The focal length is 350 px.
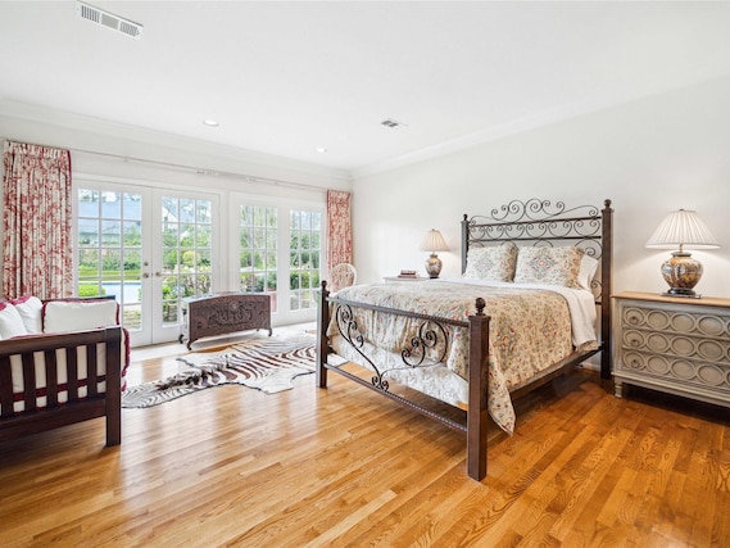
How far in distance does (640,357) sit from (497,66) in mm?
2416

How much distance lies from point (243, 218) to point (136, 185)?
126cm

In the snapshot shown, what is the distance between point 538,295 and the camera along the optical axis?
2.35 meters

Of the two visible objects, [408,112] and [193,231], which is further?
[193,231]

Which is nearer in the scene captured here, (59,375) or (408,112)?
(59,375)

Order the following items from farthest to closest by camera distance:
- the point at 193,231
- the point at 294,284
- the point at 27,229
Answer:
the point at 294,284
the point at 193,231
the point at 27,229

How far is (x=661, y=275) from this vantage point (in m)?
2.77

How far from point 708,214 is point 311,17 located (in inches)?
126

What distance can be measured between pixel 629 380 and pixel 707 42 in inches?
94.6

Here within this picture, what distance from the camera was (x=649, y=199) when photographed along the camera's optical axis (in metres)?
2.85

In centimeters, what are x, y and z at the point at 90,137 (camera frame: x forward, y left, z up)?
(387, 292, 145)

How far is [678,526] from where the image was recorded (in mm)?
1347

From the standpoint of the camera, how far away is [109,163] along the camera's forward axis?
399 centimetres

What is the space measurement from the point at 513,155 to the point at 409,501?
3.51 meters

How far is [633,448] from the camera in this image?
1.91 m

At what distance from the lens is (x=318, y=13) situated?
2.13 m

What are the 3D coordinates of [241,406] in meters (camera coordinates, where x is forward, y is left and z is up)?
(2.55, 0.88, -0.95)

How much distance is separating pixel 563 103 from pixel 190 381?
13.7 ft

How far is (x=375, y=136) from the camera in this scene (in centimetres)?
426

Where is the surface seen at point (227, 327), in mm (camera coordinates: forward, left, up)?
(4276, 1637, -647)

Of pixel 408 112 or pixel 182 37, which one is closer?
pixel 182 37

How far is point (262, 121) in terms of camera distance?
3.82 metres

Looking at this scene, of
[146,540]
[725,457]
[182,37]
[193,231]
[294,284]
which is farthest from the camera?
[294,284]
